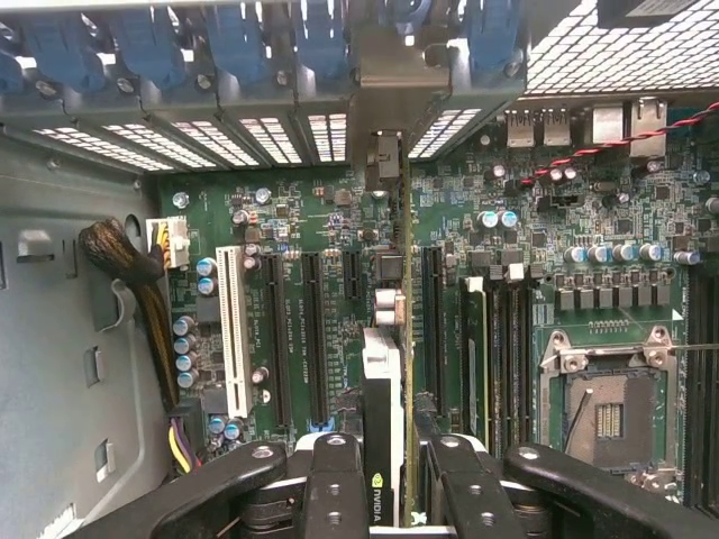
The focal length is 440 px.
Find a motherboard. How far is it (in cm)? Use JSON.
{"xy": [551, 309], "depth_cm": 23.5}
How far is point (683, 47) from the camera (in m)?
0.147
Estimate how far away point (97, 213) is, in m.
0.180
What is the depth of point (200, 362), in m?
0.231
